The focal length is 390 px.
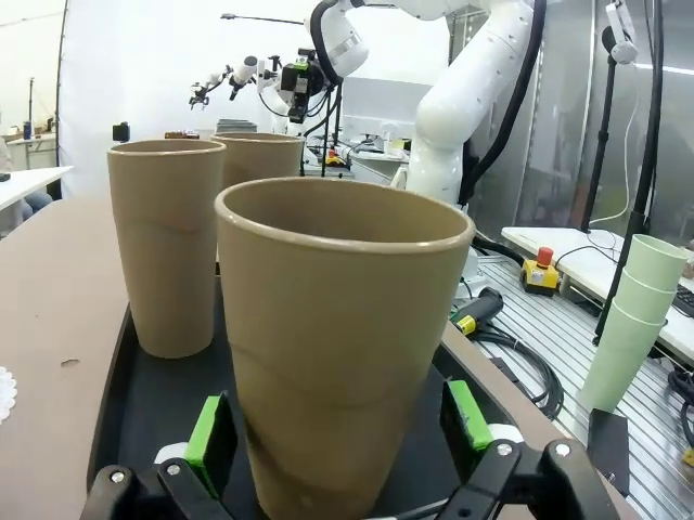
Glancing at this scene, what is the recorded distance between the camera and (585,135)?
256.5 cm

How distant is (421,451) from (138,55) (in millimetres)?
3311

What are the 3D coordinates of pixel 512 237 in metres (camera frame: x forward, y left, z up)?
(1.001, -0.457, 0.073)

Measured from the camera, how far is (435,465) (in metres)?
0.214

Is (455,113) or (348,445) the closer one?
(348,445)

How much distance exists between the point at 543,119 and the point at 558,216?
0.852 metres

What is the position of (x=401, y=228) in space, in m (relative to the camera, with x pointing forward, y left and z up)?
(0.165, -0.025, 0.015)

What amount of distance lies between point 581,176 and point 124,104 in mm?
3652

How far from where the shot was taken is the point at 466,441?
108 mm

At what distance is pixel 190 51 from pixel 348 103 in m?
1.498

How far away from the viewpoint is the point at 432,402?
0.884ft

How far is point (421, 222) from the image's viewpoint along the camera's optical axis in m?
0.158

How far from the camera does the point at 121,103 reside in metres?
2.563

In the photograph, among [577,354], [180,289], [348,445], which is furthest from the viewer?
[577,354]

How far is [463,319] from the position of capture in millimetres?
611

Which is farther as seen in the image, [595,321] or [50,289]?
[595,321]

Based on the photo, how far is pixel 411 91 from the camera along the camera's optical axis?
206.5 centimetres

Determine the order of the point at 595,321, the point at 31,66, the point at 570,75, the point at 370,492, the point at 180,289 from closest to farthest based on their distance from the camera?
the point at 370,492 < the point at 180,289 < the point at 595,321 < the point at 570,75 < the point at 31,66

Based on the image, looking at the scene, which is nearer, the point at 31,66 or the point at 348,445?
the point at 348,445

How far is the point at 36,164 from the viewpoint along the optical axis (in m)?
2.648

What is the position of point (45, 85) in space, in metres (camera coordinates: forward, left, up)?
(3.233, 3.439, 2.067)

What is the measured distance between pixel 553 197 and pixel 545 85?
0.997 meters

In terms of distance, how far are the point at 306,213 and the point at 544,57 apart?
3.636 meters
